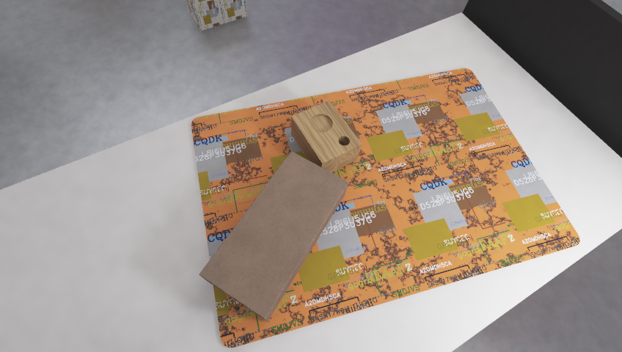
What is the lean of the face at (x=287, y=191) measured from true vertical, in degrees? 90°
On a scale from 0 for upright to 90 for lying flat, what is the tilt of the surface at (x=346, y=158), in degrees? 0°
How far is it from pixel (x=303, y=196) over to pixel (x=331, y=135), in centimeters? 12 cm
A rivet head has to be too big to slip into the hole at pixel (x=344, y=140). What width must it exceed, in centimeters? 2 cm
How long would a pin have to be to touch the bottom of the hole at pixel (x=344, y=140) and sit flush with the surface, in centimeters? 2 cm
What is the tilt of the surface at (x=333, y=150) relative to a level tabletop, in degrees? 0°
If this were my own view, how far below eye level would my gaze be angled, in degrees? 63°
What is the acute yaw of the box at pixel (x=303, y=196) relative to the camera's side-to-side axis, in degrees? 59°
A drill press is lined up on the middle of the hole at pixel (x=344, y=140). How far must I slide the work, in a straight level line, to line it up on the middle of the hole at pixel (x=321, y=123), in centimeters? 5 cm
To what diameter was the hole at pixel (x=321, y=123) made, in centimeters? 4 cm
